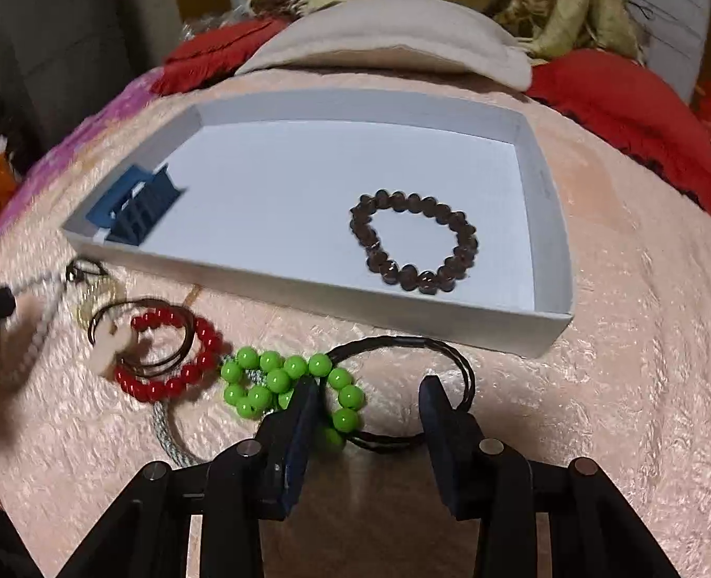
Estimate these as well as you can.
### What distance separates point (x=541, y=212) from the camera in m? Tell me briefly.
Around 0.162 m.

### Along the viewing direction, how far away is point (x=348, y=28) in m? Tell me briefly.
Depth: 0.333 m.

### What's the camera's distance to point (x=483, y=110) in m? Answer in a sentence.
The camera is 0.227 m from point (x=483, y=110).

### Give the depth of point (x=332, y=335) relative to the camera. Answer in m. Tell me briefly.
Maybe 0.141 m.

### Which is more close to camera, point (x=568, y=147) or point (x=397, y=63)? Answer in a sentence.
It looks like point (x=568, y=147) is nearer.

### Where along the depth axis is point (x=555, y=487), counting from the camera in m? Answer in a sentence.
The depth is 0.057 m.

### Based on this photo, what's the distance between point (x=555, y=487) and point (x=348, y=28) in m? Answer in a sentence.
I get 0.491 m.

